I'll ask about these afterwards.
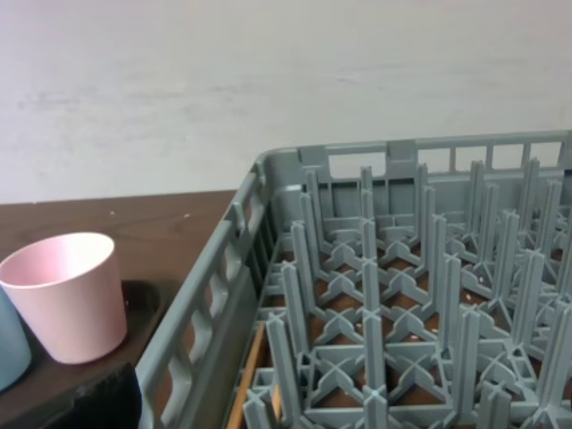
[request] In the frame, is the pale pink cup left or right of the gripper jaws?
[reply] left
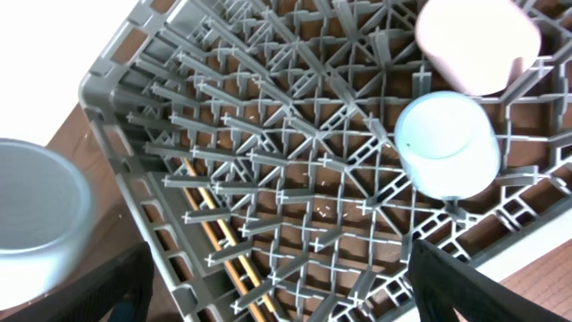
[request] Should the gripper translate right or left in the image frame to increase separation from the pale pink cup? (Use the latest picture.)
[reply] left
